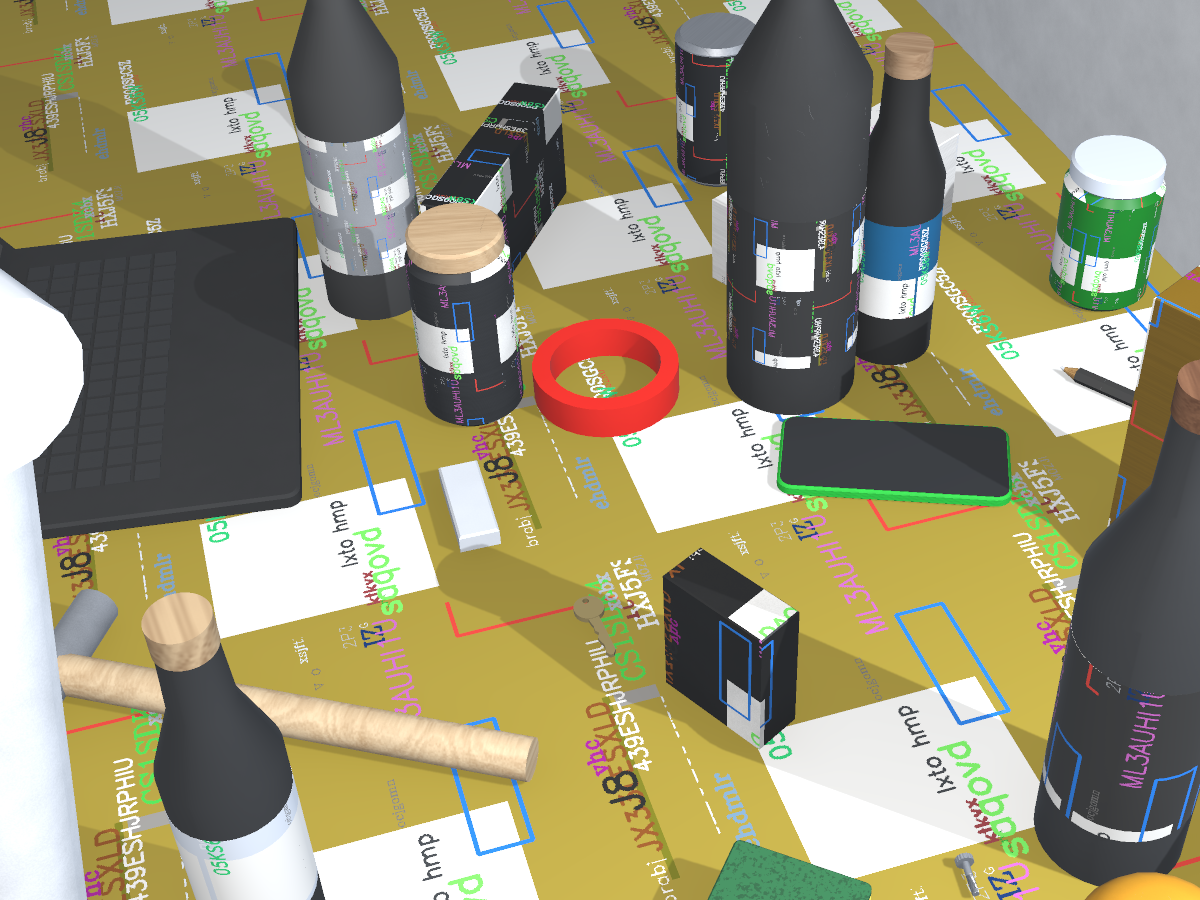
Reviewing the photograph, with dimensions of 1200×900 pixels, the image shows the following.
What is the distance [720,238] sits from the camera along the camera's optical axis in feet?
4.136

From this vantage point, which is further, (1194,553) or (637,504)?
(637,504)

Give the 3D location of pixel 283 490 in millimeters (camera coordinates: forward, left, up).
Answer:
(1119, 204, -26)

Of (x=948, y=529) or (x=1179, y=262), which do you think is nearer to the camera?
(x=948, y=529)

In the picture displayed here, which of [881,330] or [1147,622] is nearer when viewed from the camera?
[1147,622]

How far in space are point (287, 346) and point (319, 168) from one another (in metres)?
0.130

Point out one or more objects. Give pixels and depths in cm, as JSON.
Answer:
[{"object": "box", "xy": [731, 647], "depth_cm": 92.4}, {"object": "can", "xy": [705, 93], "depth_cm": 132.6}]

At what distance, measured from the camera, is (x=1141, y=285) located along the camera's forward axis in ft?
4.029

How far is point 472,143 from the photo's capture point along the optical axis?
1.271 meters

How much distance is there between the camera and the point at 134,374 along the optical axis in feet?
3.988

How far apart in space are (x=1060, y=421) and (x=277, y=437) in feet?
1.712

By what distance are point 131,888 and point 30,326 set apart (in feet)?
1.550

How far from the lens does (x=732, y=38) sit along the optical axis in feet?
4.314

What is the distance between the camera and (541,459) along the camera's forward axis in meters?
1.148

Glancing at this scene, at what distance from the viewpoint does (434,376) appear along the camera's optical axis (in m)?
1.150

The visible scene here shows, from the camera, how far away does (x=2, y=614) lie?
582mm

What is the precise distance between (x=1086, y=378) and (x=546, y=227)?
431 millimetres

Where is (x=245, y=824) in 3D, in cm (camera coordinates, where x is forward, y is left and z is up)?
(78.4, 16.0, -16.9)
